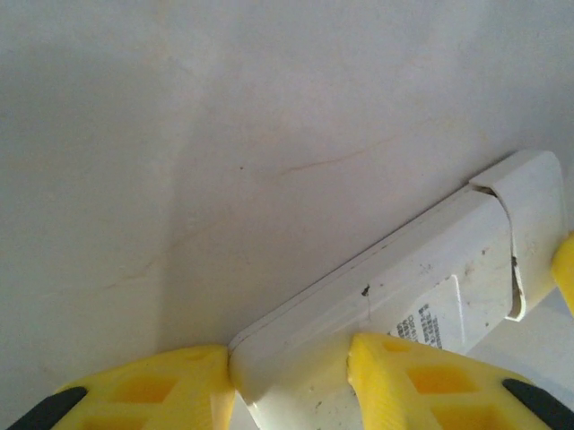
Q: What's the camera's distance to the printed label at (430, 324)? Tell me briefly.
A: It's roughly 3.9 inches from the lens.
Q: Checking: how far is the cover at (529, 215) from my camera right now? Tell me briefly.
A: It's roughly 4.5 inches from the lens.
Q: Now find how far the remote control at (421, 278) is from the printed label at (430, 324). Tell me briefly.
A: 0.6 inches
Q: Estimate, in the real 3D scene, the distance from the cover at (529, 215) to pixel (435, 245). Tell me briefly.
A: That's roughly 1.7 inches.
Q: Give me the range from the camera to pixel (488, 217). Tell me briefly.
A: Approximately 4.1 inches.
Q: What distance is pixel (142, 388) from the camera at? Tell me briefly.
A: That's 2.7 inches.
